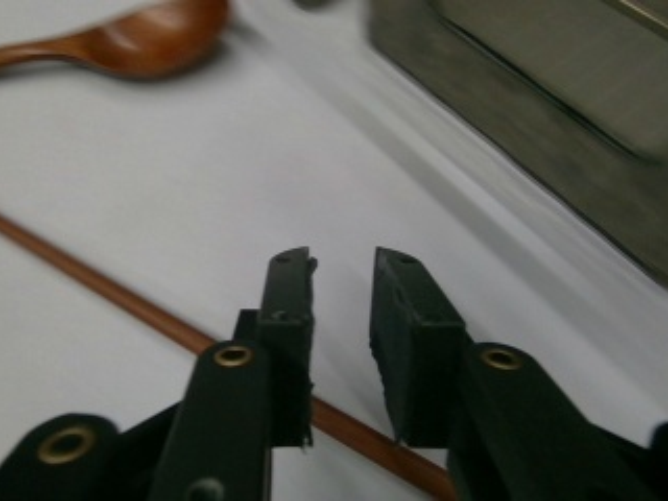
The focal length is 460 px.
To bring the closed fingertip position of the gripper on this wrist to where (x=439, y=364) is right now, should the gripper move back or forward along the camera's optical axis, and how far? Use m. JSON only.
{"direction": "back", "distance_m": 0.040}

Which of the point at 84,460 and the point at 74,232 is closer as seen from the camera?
the point at 84,460

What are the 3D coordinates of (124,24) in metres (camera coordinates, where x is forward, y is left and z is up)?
(0.175, 0.085, 0.091)

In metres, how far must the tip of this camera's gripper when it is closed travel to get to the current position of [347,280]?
0.029

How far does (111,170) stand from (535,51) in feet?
0.472

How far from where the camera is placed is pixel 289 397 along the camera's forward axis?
73mm

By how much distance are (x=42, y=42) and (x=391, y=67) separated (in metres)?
0.144

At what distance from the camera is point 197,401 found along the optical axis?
5.9 cm

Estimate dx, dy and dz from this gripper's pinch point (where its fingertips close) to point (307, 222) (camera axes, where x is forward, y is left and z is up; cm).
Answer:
(3.8, 0.8, 1.6)

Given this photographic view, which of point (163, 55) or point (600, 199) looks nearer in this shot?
point (600, 199)

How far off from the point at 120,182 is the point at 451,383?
0.137m

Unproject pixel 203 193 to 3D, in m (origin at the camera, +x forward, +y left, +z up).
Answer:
(0.157, 0.046, 0.020)

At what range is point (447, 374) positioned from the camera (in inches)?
2.86

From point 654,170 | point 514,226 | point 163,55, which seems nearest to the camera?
point 654,170

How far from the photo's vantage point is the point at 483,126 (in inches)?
6.34

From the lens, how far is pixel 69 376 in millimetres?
129

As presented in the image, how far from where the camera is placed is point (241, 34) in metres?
0.192

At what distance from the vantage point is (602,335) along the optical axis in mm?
133

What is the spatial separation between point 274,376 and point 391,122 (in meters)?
0.121

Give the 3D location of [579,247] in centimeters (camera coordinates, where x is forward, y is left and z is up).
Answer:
(14.6, -7.5, 0.1)

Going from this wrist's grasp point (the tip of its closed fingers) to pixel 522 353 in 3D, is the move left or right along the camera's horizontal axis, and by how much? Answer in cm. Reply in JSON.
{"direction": "right", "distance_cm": 2.9}

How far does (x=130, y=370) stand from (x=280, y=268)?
71mm

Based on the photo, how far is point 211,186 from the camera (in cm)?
15.8

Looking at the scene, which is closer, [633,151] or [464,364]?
[464,364]

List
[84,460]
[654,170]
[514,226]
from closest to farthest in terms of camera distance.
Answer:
[84,460] < [654,170] < [514,226]

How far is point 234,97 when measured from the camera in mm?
176

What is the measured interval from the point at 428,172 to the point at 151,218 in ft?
0.318
